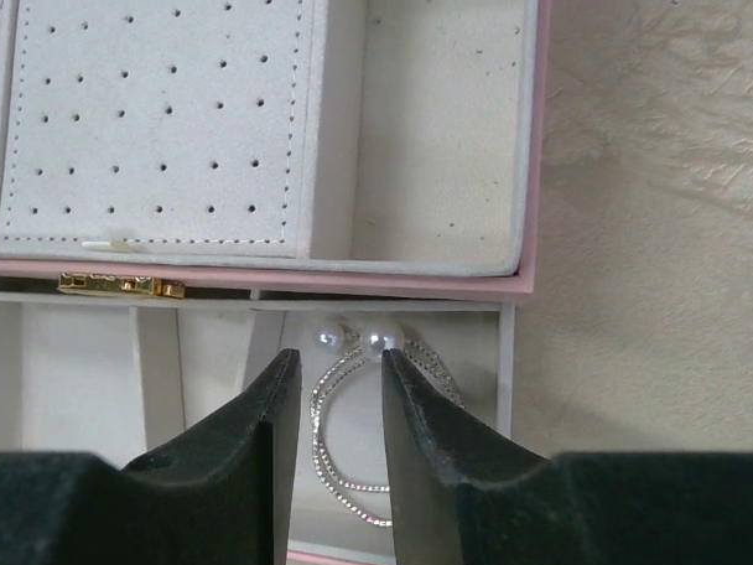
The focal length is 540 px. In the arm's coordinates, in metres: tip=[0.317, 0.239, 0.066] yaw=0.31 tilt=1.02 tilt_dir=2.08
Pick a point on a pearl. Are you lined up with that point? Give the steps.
Pearl: pixel (384, 333)
Spot straight below the gripper: (386, 359)
Gap right in the image ≈ 0.003 m
Gap up in the image ≈ 0.009 m
Image right, in the arm's axes = (cos(yaw), sin(yaw)) = (cos(0.31), sin(0.31)) = (0.952, 0.305)
Image up, in the arm's axes = (-sin(yaw), cos(yaw)) = (-0.305, 0.952)
Move = gap right · image right + gap up · image up = 0.003 · (0.952, 0.305) + 0.009 · (-0.305, 0.952) = (0.000, 0.009) m
Target = tip + move = (0.317, 0.239) + (0.000, 0.009) = (0.317, 0.248) m
Distance to move = √(0.000² + 0.009²) = 0.009 m
Lined up (within 0.02 m)? 0.009 < 0.02, so yes
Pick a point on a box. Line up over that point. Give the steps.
Box: pixel (425, 233)
Spot straight below the gripper: (386, 359)
Gap right in the image ≈ 0.022 m
Gap up in the image ≈ 0.037 m
Image right, in the arm's axes = (cos(yaw), sin(yaw)) = (cos(0.31), sin(0.31)) = (0.952, 0.305)
Image up, in the arm's axes = (-sin(yaw), cos(yaw)) = (-0.305, 0.952)
Move = gap right · image right + gap up · image up = 0.022 · (0.952, 0.305) + 0.037 · (-0.305, 0.952) = (0.010, 0.042) m
Target = tip + move = (0.317, 0.239) + (0.010, 0.042) = (0.327, 0.281) m
Distance to move = √(0.010² + 0.042²) = 0.043 m
Already lined up (within 0.02 m)? 0.043 ≥ 0.02, so no
